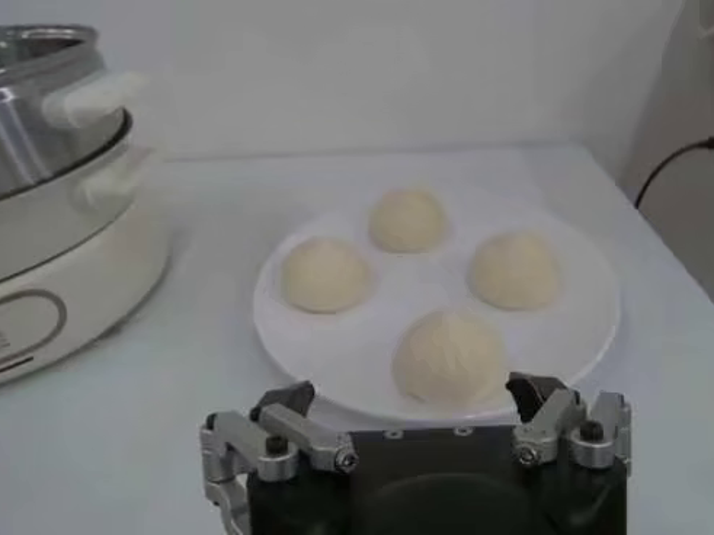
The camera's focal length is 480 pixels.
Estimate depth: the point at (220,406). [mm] 365mm.
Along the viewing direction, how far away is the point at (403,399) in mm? 345mm.
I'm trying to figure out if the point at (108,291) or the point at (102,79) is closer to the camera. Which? The point at (102,79).
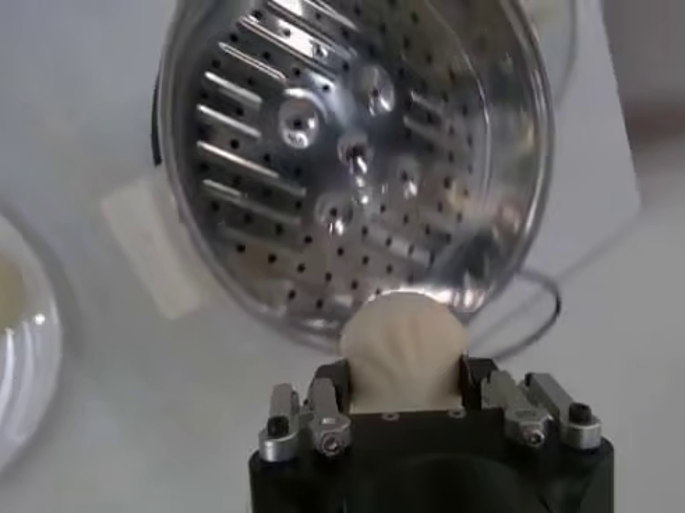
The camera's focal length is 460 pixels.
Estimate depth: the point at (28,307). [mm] 417mm.
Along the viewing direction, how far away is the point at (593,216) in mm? 705mm.
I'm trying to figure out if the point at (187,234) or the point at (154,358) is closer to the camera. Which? The point at (187,234).
